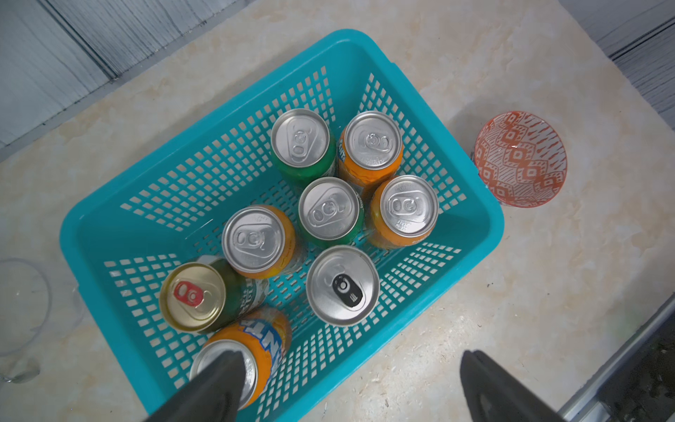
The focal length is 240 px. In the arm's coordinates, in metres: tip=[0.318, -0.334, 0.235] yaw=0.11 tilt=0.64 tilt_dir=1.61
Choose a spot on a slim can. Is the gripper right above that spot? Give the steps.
Slim can: at (258, 336)
Going straight down, the gripper lands at: (339, 317)
Offset right in the image ≈ -0.068 m
Offset up in the image ≈ -0.024 m
Image right, in the arm's axes = (cos(yaw), sin(yaw)) = (cos(0.11), sin(0.11)) = (0.994, 0.110)
Image up, in the arm's axes = (-sin(yaw), cos(yaw)) = (-0.110, 0.994)
Move = offset right × image right + offset up × image up = -0.068 × (0.994, 0.110) + (-0.024) × (-0.110, 0.994) = (-0.065, -0.031) m
Target = tip + move = (0.318, -0.334) + (-0.065, -0.031) = (0.253, -0.365) m
Length of the move = √((-0.065)² + (-0.031)²) = 0.072 m
Lined up (within 0.02 m)? 0.072 ≥ 0.02, so no
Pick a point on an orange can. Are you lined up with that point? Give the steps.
Orange can: at (371, 142)
Going straight down, the gripper lands at: (339, 317)
Offset right in the image ≈ 0.029 m
Offset up in the image ≈ 0.134 m
Image right, in the arm's axes = (cos(yaw), sin(yaw)) = (cos(0.11), sin(0.11)) = (0.994, 0.110)
Image up, in the arm's axes = (-sin(yaw), cos(yaw)) = (-0.110, 0.994)
Move = offset right × image right + offset up × image up = 0.029 × (0.994, 0.110) + 0.134 × (-0.110, 0.994) = (0.014, 0.136) m
Target = tip + move = (0.318, -0.334) + (0.014, 0.136) = (0.332, -0.198) m
Length of the move = √(0.014² + 0.136²) = 0.137 m
Lined up (within 0.02 m)? 0.137 ≥ 0.02, so no
